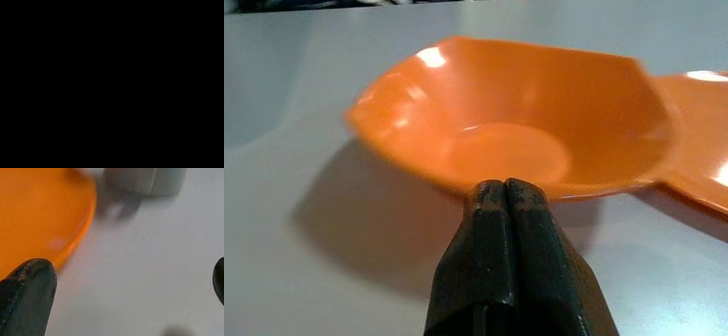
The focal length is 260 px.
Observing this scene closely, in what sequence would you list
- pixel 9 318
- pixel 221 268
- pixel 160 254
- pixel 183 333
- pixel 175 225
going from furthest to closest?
pixel 175 225, pixel 160 254, pixel 183 333, pixel 221 268, pixel 9 318

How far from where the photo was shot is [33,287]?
80 millimetres

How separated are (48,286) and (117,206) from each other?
0.440ft

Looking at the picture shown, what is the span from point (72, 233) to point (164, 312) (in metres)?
0.077

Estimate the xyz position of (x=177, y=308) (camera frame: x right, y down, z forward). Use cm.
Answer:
(3.3, 2.9, 13.2)

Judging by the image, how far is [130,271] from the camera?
0.498ft

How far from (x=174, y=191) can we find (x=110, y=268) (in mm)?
118

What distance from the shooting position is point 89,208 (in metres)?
0.189

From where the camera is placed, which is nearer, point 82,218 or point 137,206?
point 82,218

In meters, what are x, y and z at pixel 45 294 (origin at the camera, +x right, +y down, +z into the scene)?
(-0.023, 0.015, 0.091)

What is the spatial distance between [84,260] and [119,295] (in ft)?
0.110

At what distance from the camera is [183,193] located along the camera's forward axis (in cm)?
24.4

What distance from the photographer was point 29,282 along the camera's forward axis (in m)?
0.078

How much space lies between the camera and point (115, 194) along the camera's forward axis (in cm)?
23.3

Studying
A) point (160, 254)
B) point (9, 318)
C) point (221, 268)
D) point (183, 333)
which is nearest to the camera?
point (9, 318)

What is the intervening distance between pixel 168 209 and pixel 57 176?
0.102m

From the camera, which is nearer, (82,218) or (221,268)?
(221,268)

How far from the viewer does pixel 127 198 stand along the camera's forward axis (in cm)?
22.8

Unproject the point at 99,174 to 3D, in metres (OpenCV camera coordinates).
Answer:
(-0.012, -0.077, 0.261)

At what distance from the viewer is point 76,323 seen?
0.121m

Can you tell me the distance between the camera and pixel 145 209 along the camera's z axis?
0.703ft

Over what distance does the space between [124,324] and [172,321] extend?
24 millimetres

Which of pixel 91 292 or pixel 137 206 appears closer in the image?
pixel 91 292
